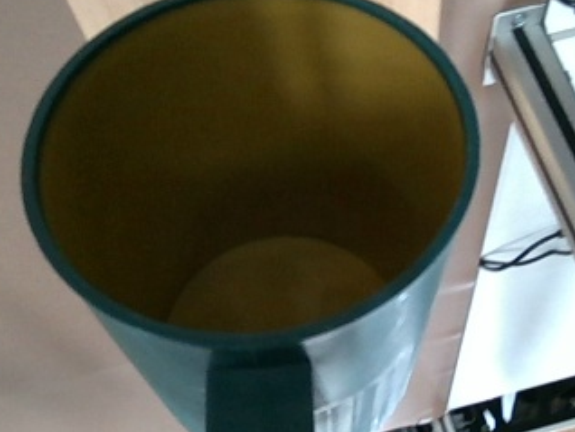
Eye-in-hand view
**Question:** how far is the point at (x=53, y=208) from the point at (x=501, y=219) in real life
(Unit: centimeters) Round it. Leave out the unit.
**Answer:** 77

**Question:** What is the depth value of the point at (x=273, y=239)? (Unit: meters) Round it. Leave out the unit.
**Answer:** 0.21

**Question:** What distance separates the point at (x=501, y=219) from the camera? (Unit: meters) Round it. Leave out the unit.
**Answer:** 0.84

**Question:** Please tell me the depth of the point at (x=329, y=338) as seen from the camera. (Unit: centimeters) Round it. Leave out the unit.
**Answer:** 11

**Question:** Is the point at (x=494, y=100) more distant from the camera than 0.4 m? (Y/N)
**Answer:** Y

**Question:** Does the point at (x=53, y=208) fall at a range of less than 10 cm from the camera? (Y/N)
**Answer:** N

